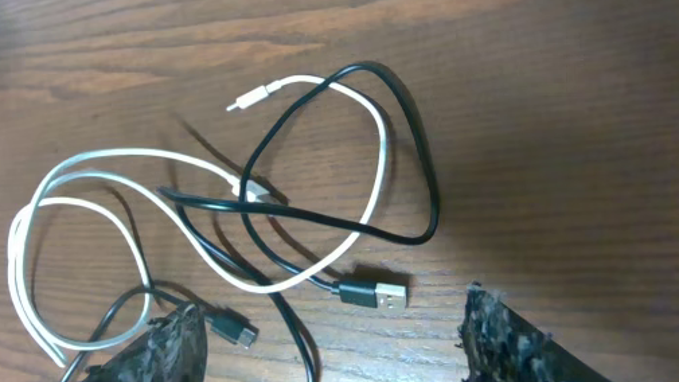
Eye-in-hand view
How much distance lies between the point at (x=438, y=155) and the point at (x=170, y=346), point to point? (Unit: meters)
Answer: ~0.149 metres
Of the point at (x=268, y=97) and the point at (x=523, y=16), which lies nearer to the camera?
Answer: the point at (x=523, y=16)
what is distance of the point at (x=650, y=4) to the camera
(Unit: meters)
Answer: ~0.184 metres
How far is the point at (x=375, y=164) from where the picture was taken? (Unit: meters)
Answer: ~0.209 metres
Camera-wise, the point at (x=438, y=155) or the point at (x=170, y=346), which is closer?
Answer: the point at (x=170, y=346)
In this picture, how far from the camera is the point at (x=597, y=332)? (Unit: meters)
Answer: ~0.167 metres
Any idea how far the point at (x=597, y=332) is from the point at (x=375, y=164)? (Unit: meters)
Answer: ~0.112 metres
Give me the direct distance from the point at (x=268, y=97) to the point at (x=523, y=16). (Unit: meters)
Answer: ~0.132 metres
